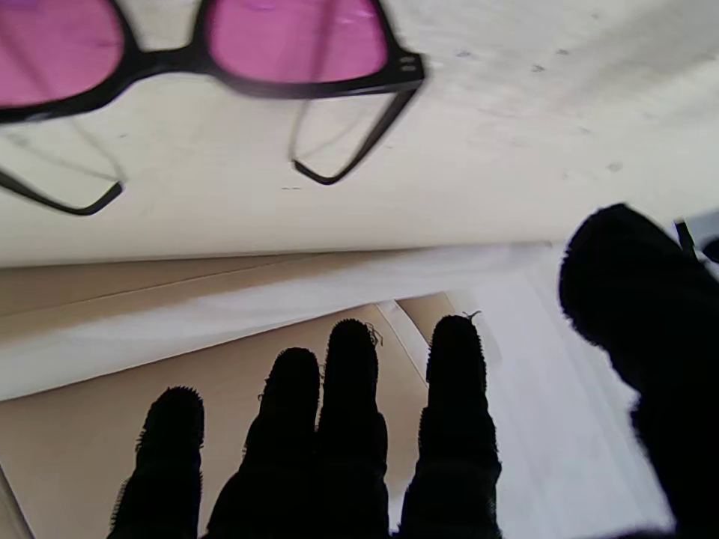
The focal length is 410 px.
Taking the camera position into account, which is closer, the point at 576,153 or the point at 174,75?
the point at 174,75

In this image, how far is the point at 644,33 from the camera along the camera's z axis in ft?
0.617

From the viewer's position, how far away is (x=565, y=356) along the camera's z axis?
2.167 feet

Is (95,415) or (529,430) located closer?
(95,415)

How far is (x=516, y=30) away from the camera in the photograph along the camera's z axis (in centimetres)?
16.9

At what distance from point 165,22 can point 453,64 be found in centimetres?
11.8

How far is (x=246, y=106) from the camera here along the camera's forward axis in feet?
0.591

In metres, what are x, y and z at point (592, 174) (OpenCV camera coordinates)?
(0.225, -0.092, 0.395)

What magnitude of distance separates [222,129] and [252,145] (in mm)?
22

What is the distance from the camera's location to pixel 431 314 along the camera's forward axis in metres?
0.557

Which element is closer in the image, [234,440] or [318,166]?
[318,166]

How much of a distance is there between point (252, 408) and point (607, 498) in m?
0.517

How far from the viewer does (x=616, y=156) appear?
35.3 centimetres

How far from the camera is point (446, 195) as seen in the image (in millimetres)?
367

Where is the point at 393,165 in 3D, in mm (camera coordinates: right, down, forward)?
(23, -71, 277)

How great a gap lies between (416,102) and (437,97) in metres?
0.010

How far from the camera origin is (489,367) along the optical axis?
1.869ft
